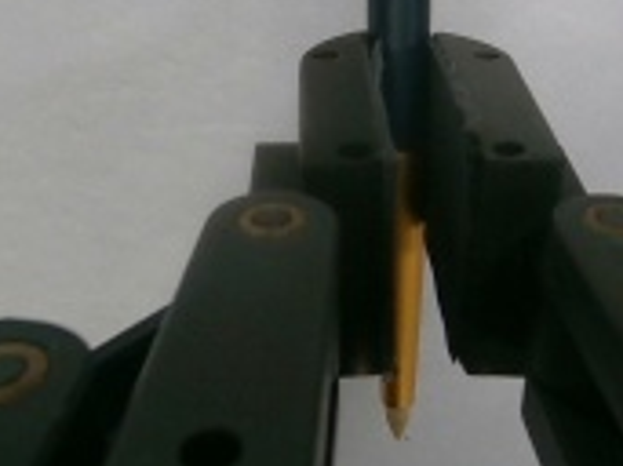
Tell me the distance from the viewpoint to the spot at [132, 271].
~131 millimeters
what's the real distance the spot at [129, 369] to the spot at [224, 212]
~18 millimeters
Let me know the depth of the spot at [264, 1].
~128 millimeters
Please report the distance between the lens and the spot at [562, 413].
~80 millimeters
